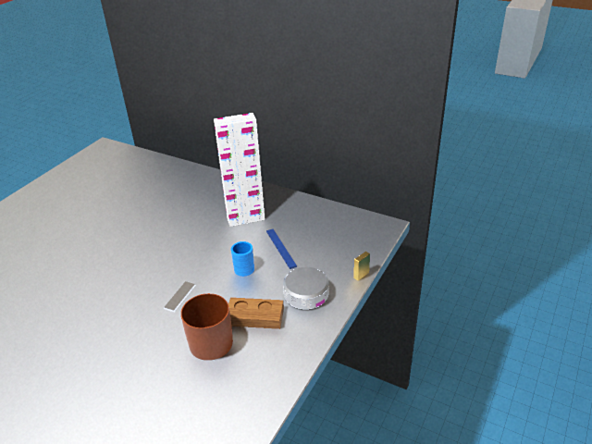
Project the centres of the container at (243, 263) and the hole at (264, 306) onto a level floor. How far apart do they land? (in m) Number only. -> 0.13
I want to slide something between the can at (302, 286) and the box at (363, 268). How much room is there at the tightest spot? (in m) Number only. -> 0.06
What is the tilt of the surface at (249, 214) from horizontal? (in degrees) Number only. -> 90
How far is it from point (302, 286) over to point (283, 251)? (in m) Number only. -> 0.15
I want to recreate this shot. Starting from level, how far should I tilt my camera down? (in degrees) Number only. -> 37
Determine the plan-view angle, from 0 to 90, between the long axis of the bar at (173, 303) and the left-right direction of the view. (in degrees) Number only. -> 67
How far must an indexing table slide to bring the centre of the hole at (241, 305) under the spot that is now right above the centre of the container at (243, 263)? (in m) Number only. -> 0.12
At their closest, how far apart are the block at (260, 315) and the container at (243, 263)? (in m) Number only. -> 0.08
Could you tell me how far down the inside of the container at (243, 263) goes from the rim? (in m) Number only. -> 0.05
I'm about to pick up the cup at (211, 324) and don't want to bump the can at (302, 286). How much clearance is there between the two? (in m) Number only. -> 0.12
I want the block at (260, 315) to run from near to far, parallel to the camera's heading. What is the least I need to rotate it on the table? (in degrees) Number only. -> 82
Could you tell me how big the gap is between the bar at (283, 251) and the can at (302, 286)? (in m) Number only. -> 0.04
